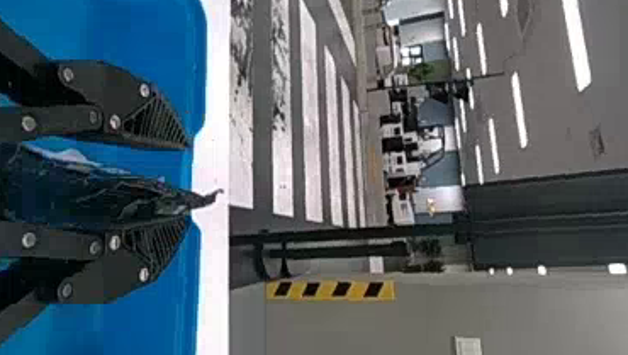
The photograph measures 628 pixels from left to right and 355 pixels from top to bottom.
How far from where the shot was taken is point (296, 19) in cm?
347.0

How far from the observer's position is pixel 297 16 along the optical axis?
352.3 cm

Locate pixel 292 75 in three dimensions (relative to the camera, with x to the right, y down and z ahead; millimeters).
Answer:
(-188, -890, 3220)

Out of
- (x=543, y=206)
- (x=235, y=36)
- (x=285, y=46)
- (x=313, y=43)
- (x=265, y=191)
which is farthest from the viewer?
(x=313, y=43)

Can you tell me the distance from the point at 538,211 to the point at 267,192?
64.30 inches

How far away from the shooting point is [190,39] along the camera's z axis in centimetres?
32.2

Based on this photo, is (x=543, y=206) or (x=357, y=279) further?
(x=357, y=279)

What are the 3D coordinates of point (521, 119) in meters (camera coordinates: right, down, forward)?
(3.302, -0.920, 5.907)

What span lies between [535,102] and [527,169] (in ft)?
3.845

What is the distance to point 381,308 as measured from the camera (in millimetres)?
2130

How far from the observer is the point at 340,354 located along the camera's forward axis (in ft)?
6.992

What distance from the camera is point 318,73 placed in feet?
13.389

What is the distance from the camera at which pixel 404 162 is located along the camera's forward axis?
967.4cm

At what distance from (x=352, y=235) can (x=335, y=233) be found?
0.228ft

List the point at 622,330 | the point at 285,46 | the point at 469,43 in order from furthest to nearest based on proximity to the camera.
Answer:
the point at 469,43 > the point at 285,46 > the point at 622,330

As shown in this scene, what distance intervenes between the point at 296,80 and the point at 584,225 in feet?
8.332

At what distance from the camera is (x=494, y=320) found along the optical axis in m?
1.949

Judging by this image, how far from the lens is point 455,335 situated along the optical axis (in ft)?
6.516

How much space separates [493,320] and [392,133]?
315.59 inches

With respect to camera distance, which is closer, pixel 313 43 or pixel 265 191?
pixel 265 191

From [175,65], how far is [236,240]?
1372 mm

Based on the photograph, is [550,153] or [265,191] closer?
[265,191]

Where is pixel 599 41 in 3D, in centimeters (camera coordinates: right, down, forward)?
(266.8, -127.1, 348.1)
